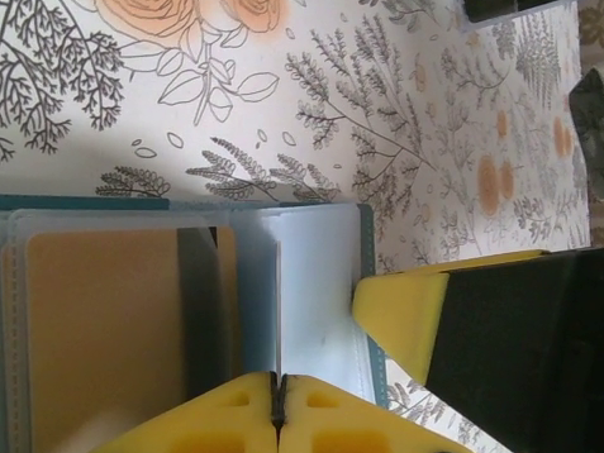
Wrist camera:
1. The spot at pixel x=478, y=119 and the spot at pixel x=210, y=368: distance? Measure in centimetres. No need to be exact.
approx 25 centimetres
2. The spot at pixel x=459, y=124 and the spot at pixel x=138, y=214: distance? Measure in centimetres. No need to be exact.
approx 22 centimetres
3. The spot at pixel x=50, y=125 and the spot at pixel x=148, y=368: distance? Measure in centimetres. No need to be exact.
approx 6 centimetres
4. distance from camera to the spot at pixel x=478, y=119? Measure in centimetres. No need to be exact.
31 centimetres from the camera.
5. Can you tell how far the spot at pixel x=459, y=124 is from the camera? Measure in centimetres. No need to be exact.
29 centimetres from the camera.
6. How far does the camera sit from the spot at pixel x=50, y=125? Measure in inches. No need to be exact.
Its depth is about 4 inches.
